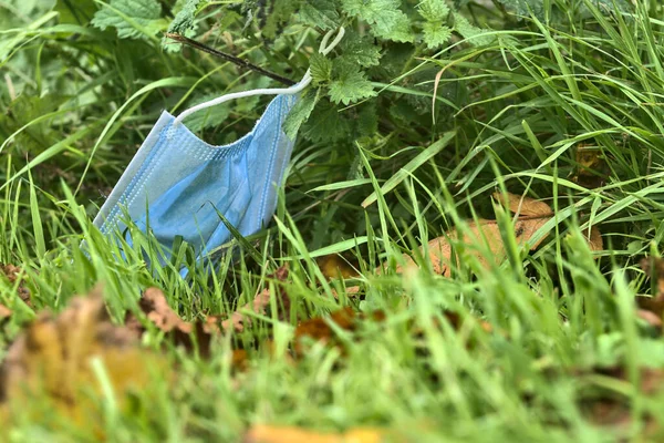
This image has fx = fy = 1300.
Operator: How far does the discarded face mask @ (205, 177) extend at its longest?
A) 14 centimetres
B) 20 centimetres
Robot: B) 20 centimetres
